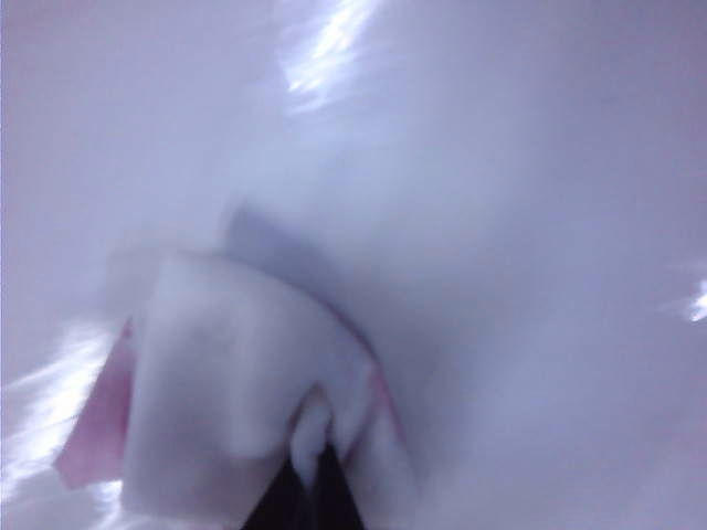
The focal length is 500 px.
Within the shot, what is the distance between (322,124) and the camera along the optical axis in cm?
9.1

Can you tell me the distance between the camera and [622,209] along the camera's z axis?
0.315 ft

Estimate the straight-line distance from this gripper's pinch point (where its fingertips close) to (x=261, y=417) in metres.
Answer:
0.013

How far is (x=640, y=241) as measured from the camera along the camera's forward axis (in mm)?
97

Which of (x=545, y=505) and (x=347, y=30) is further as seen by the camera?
(x=545, y=505)

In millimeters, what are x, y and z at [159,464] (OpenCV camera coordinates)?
(-40, 40, 101)

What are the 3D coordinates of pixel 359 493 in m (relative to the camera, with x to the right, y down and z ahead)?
(0.000, 0.048, 0.106)

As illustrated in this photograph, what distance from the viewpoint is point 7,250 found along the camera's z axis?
94mm

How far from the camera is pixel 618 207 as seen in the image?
0.096m

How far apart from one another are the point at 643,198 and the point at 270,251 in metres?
0.072

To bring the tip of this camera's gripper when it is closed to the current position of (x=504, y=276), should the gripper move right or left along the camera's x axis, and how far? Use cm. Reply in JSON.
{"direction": "right", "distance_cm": 3.7}

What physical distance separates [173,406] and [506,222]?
74 mm

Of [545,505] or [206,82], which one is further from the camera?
[545,505]

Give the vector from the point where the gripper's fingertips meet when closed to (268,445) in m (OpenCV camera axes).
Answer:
(-0.009, 0.000, 0.006)

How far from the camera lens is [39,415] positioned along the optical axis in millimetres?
102

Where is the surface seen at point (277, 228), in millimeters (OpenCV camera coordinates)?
(-16, -7, 95)

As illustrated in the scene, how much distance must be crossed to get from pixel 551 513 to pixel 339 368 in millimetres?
58

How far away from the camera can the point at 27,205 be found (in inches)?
3.65

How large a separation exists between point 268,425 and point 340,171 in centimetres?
5.2

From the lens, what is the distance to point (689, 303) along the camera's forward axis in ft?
0.330

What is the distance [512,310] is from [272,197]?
2.04 inches

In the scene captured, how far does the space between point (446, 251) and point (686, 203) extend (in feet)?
0.151

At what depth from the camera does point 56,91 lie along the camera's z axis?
89 millimetres
